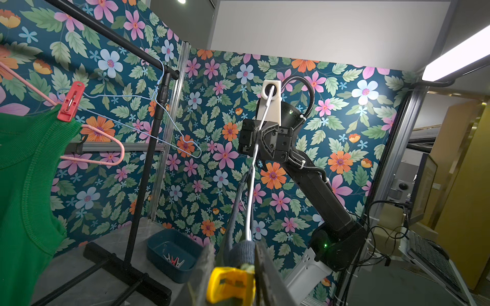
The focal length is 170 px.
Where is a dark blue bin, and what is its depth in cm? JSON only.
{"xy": [172, 251], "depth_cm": 79.8}
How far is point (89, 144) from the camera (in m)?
0.610
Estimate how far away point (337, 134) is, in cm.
69.2
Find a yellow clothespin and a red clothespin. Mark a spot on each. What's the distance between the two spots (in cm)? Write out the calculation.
Yellow clothespin: at (231, 284), depth ≈ 7.5 cm
Red clothespin: at (70, 102), depth ≈ 22.7 cm
Difference in the image plane ≈ 25.0 cm
Depth difference = 22.7 - 7.5 = 15.2 cm
Total distance = √(difference in the image plane² + depth difference²) = √(25.0² + 15.2²) = 29.3 cm
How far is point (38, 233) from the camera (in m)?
0.246
